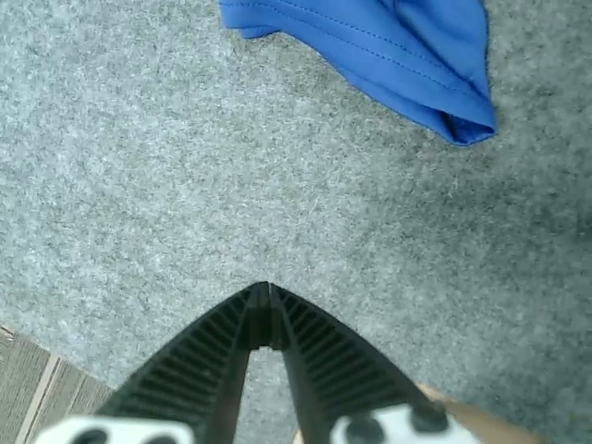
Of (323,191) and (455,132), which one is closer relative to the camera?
(455,132)

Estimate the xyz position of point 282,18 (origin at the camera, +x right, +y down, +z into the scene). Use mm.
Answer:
(-5, -93, 191)

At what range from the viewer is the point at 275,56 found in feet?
0.696

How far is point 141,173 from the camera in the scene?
0.232 m

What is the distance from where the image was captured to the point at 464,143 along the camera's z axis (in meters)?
0.188

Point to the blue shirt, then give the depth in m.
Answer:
[398,55], 0.176 m

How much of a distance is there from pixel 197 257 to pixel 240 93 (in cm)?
9.1

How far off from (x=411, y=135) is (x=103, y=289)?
0.627ft

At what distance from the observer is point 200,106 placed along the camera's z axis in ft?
0.728

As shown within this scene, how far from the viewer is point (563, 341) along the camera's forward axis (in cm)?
20.0

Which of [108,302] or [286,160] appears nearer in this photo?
[286,160]

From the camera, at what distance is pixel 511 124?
0.641 ft

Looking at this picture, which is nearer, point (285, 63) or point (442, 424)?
point (442, 424)

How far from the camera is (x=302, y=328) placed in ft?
0.363

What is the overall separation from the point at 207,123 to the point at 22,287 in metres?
0.153

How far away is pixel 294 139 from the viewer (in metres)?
0.214

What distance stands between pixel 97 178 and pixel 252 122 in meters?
0.096

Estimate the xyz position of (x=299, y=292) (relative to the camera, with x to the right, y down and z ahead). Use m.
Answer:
(0.003, 0.037, 0.222)
